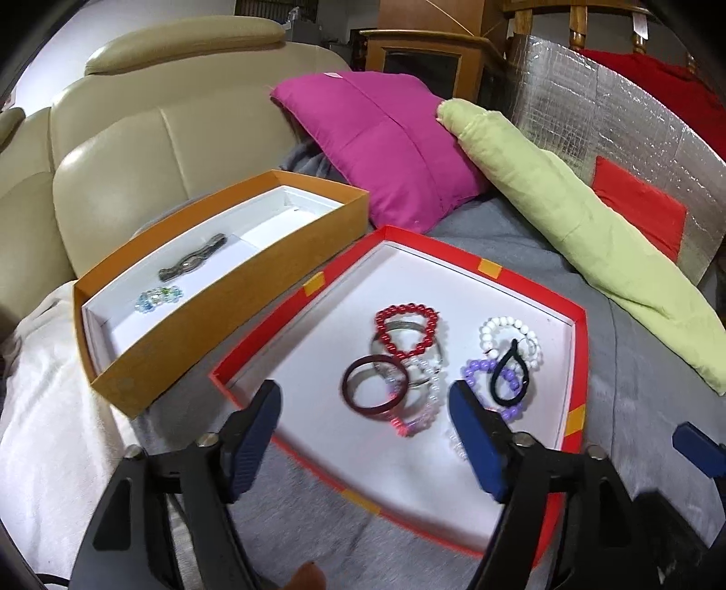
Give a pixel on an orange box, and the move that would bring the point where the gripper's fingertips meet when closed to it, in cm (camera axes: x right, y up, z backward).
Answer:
[227,291], offset (-11.5, 5.2, -8.7)

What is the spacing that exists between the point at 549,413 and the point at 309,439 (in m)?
0.20

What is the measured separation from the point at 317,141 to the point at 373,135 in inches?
3.59

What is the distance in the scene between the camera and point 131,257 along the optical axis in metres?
0.26

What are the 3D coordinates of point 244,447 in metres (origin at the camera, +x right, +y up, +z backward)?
(-0.035, -0.041, -0.071)

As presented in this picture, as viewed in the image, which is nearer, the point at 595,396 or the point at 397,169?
the point at 595,396

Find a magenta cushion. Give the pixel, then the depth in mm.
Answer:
[390, 145], 354 mm

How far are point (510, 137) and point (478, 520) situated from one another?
48.7cm

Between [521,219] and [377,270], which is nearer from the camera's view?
[377,270]

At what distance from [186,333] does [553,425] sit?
0.32 m

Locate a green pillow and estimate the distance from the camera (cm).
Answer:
(590, 236), 31.7 cm

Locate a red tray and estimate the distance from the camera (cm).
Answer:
[576, 363], 20.9 cm

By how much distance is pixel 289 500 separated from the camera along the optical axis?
0.15m

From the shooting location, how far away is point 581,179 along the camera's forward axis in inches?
26.14

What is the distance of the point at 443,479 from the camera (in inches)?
6.26

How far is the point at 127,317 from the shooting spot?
0.24 meters

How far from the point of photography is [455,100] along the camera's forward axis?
0.36 meters

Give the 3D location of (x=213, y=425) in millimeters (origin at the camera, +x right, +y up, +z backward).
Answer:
(-118, -90, -185)

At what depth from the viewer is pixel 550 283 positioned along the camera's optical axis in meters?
0.33

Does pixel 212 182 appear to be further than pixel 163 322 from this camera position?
Yes

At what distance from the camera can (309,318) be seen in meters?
0.25

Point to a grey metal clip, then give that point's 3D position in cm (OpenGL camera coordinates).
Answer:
[193, 261], at (-21.0, 6.2, -29.7)

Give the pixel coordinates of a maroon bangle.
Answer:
[375,393]
